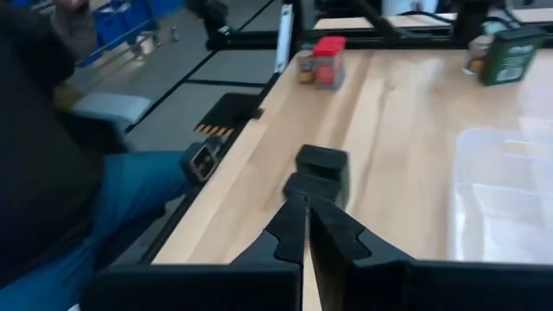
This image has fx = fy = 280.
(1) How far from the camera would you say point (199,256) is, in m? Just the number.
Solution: 0.345
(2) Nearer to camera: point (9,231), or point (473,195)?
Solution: point (473,195)
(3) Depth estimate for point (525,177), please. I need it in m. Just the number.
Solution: 0.337
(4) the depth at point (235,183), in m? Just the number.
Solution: 0.420
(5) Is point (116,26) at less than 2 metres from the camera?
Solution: no
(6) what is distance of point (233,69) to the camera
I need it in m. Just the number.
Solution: 2.629
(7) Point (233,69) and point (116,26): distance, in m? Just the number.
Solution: 1.684
